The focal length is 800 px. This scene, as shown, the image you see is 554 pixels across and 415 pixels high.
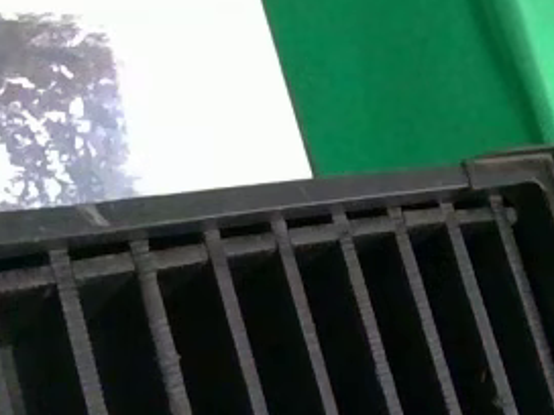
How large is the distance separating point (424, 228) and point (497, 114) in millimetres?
395

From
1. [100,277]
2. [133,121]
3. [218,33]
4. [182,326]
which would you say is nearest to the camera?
[100,277]

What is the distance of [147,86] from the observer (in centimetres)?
56.0

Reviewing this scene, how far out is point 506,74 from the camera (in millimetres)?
812

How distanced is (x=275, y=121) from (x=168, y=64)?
8.8cm

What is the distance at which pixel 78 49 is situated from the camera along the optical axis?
544 mm

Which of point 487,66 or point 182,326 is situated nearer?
point 182,326

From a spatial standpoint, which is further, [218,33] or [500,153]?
[218,33]

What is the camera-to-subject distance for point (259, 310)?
1.372ft

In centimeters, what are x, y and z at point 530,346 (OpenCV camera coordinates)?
(15.2, 8.4, 47.1)

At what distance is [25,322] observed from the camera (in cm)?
38.3

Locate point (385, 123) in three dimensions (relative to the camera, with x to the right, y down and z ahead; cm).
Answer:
(12.6, -9.5, 94.6)

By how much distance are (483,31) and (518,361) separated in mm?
450

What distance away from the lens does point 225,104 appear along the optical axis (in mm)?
586

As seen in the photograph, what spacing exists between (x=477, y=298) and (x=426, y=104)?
0.466m

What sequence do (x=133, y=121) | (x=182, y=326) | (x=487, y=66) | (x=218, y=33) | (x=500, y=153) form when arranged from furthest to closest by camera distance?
(x=487, y=66) > (x=218, y=33) > (x=133, y=121) > (x=500, y=153) > (x=182, y=326)

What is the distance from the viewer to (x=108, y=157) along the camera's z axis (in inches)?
20.76

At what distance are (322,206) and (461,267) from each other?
10.6cm

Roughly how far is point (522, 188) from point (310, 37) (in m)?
0.602

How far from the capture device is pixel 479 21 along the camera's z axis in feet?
2.736

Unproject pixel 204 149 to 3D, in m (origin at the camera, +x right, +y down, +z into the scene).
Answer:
(-0.050, -0.039, 0.564)

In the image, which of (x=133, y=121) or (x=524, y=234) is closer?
(x=524, y=234)

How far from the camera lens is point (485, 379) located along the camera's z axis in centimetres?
45.1
